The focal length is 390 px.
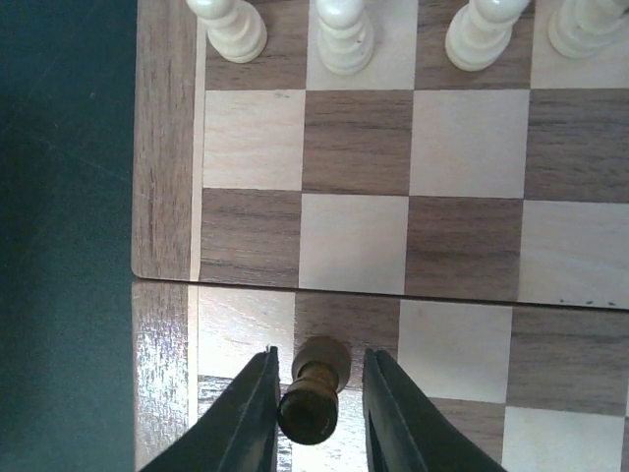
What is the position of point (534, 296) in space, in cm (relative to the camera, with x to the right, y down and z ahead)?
(6.1, 1.6, 10.5)

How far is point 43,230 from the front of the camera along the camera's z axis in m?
0.15

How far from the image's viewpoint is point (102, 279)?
152mm

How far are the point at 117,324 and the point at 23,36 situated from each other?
120mm

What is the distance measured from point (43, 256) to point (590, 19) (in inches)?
7.70

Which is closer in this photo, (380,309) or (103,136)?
(380,309)

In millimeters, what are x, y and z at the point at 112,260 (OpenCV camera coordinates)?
(-78, 9, 150)

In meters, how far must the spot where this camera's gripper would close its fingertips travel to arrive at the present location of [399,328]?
0.03

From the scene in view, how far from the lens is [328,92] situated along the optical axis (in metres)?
0.11

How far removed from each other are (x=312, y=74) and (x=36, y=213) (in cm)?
12.6

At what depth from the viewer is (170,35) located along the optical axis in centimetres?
11.6

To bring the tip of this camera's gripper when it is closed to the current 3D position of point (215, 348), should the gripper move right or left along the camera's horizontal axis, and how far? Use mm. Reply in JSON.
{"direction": "left", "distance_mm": 32}

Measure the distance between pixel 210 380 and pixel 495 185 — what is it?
10.2 cm

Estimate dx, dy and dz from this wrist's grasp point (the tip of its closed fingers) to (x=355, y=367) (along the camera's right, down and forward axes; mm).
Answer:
(10, 5, 18)

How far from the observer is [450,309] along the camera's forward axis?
4.26 inches

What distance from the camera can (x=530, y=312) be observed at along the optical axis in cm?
10.5

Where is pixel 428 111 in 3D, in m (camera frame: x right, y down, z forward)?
(0.033, -0.035, 0.106)

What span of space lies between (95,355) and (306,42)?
0.14 m

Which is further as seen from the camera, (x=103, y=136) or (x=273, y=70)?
(x=103, y=136)

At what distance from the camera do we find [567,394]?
10.5cm

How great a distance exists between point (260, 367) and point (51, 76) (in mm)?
147

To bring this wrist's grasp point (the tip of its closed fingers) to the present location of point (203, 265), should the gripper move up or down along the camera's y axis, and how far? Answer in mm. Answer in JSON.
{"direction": "up", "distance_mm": 24}

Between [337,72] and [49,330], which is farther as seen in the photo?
[49,330]

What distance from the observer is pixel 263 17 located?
111 millimetres

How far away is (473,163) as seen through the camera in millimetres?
105
